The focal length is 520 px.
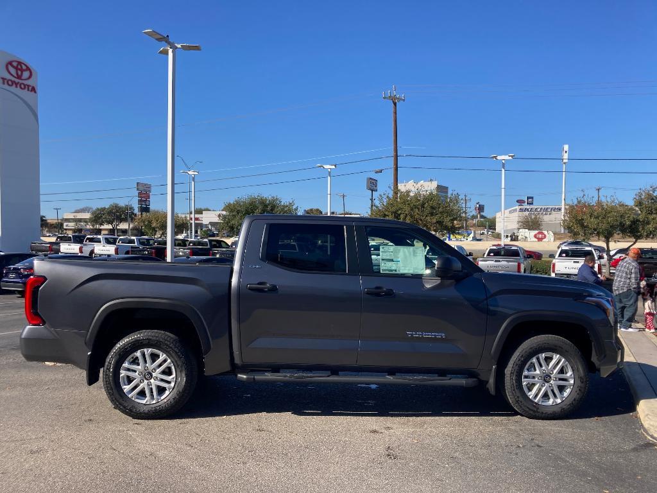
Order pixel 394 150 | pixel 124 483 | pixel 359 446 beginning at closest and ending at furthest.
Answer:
pixel 124 483 → pixel 359 446 → pixel 394 150

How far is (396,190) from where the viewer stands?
110 ft

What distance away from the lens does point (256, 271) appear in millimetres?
5098

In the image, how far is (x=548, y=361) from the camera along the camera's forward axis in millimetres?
5270

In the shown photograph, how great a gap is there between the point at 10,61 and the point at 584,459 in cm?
3989

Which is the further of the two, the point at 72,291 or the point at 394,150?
the point at 394,150

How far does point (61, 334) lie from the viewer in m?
5.13

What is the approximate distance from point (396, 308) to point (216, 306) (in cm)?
173

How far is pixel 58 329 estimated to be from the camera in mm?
5141

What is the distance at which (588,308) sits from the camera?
17.0ft

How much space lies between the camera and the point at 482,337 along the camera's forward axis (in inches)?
200

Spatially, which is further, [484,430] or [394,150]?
[394,150]

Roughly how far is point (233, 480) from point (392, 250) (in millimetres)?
2591

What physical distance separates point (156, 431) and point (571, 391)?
4072mm

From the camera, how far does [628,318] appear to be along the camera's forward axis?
10625mm

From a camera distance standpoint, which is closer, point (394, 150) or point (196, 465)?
point (196, 465)

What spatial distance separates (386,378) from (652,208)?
31.9 m

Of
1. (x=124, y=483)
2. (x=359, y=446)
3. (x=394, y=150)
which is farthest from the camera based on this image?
(x=394, y=150)

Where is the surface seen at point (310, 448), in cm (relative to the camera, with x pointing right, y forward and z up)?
(-15, 455, -176)

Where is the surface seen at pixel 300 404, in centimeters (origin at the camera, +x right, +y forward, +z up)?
(-31, 575, -174)

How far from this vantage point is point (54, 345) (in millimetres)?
5145

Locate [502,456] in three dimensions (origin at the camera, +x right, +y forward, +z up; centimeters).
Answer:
(147, 443, -178)

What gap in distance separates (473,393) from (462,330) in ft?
5.36
